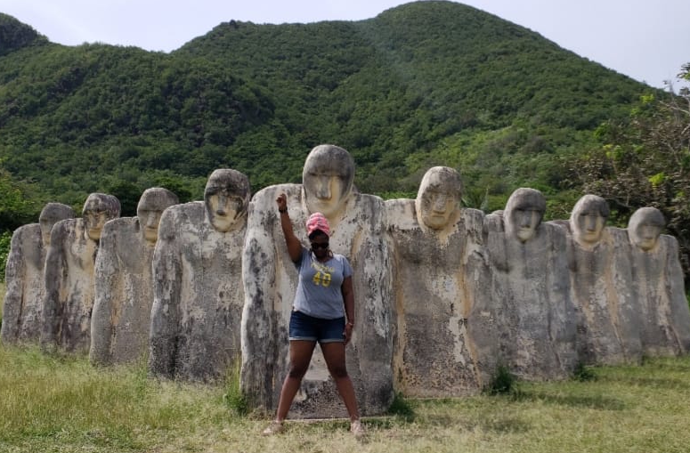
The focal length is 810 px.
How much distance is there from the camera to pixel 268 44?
158 feet

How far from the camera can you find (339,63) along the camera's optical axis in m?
45.8

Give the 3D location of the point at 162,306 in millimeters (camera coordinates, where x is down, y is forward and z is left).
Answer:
(814, 8197, 1853)

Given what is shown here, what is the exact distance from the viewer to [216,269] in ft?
27.3

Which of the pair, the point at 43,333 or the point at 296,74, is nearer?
the point at 43,333

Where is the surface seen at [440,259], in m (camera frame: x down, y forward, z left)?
(0.32, 7.82, -0.92)

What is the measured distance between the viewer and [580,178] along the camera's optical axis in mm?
18329

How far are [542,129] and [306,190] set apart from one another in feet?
79.7

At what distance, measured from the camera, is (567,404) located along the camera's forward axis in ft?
22.7

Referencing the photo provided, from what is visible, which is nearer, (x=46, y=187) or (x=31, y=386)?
(x=31, y=386)

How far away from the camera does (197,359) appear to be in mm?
8142

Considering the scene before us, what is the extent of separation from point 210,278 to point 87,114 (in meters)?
24.4

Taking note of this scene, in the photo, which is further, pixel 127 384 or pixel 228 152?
pixel 228 152

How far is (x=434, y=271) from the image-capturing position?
7.85 meters

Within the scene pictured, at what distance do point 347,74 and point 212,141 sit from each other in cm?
1657

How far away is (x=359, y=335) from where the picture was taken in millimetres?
6475

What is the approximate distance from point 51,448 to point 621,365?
7.36 m

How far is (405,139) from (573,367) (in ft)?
79.0

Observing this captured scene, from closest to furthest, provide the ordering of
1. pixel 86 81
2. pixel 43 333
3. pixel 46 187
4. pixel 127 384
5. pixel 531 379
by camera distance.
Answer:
pixel 127 384 → pixel 531 379 → pixel 43 333 → pixel 46 187 → pixel 86 81

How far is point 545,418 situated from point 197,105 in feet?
89.9

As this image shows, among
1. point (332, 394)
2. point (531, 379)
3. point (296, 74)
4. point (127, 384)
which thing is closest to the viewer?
point (332, 394)

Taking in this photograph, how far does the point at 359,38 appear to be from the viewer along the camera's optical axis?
50.5 meters

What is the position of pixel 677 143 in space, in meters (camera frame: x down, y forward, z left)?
(-1.75, 17.13, -7.05)
